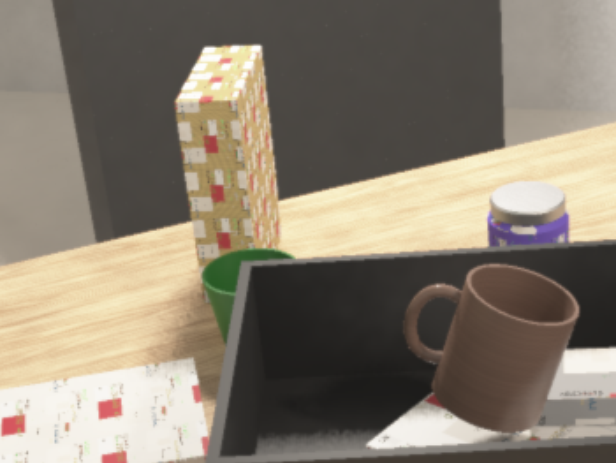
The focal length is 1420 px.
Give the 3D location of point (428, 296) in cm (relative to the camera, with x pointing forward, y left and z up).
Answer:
(109.3, -9.3, -5.0)

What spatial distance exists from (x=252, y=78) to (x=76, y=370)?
332 millimetres

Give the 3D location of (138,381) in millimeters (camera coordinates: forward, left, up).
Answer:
(1270, 152, -134)

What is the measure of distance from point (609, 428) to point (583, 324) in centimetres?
12.7

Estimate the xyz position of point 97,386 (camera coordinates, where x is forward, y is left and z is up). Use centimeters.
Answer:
(126.8, 18.7, -13.8)

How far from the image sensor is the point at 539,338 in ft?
3.444

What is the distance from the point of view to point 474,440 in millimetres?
1147

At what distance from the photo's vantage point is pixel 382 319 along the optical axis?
1.250 meters

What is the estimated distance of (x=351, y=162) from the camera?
2.683 metres

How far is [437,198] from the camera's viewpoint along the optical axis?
1.598 m

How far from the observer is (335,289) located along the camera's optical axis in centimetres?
123.8

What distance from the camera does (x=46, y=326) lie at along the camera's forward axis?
1415 millimetres

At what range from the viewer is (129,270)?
59.36 inches

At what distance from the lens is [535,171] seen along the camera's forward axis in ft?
5.374
